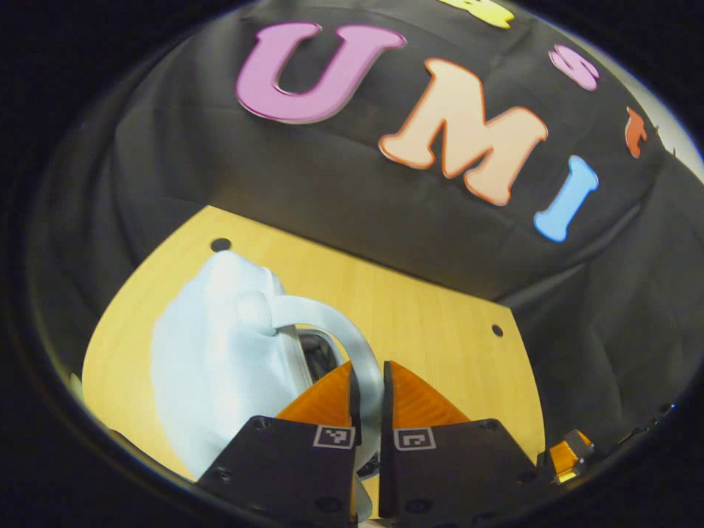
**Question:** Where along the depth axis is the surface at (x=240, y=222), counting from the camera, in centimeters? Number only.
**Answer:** 60.7

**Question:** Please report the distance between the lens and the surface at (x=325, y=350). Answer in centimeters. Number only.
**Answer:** 36.6

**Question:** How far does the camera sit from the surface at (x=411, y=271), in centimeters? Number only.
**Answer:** 67.8

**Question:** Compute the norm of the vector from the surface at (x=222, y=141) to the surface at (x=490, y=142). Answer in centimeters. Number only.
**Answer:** 59.8

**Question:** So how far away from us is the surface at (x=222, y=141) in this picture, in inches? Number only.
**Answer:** 16.6

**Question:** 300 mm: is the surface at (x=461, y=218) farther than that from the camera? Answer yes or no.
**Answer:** Yes

